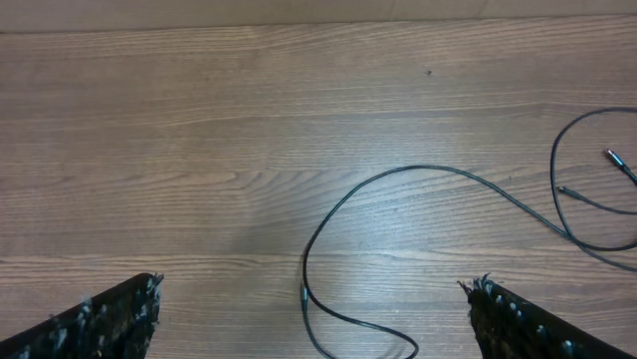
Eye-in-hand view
nearest pick (the surface at (354, 72), the surface at (135, 286)): The surface at (135, 286).
sensor-to-surface at (170, 157) distance: 50cm.
viewer distance to the surface at (251, 172): 50cm.
the surface at (318, 119) range from camera: 51cm.
